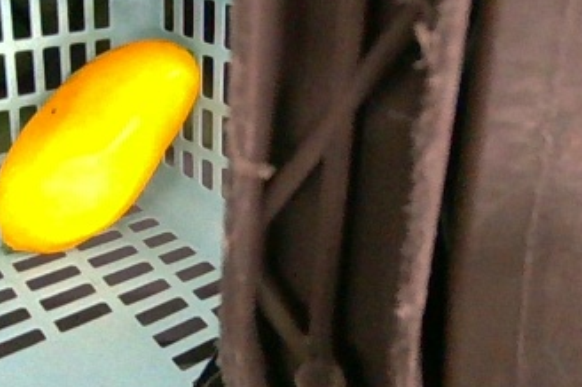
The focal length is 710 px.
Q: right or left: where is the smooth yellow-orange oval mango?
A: Left.
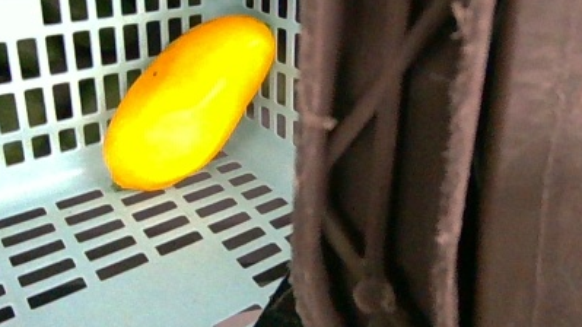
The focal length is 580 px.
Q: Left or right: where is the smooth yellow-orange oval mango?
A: Left.
